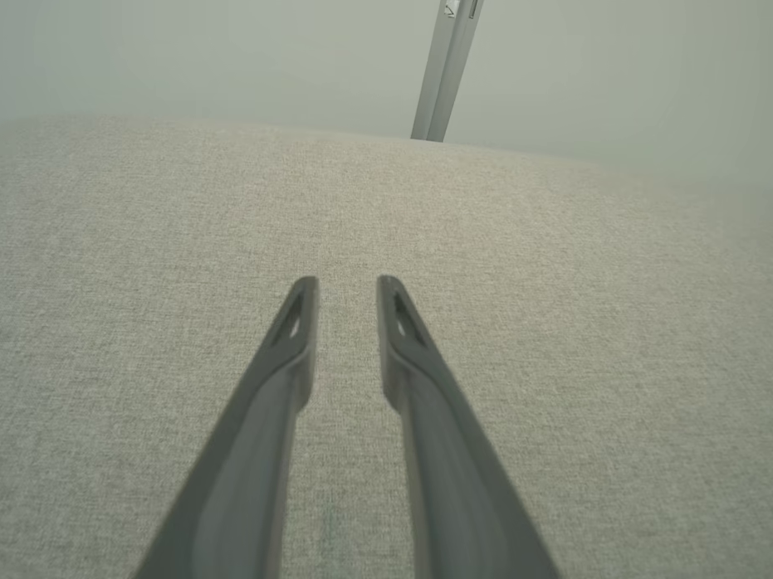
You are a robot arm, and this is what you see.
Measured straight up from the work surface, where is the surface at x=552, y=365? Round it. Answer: It's 0 centimeters up.
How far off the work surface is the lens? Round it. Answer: The camera is at 18 centimeters.
